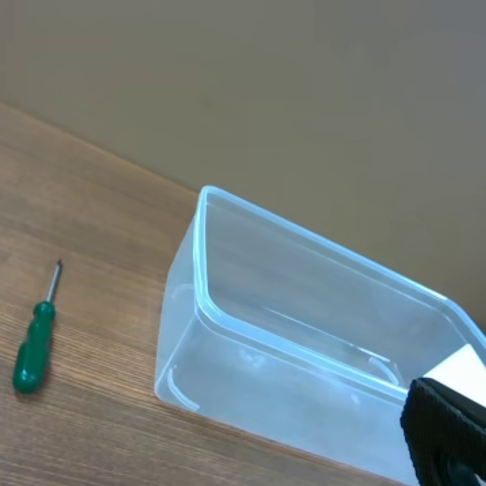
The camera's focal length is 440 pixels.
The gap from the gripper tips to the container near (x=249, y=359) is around 16.8 centimeters.
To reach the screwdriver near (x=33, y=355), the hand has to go left.
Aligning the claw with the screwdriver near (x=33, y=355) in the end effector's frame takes 10.5 centimeters to the left and 11.0 centimeters down.
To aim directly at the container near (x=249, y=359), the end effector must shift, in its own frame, down.
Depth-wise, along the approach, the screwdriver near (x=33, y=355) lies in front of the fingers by 14.3 centimeters.
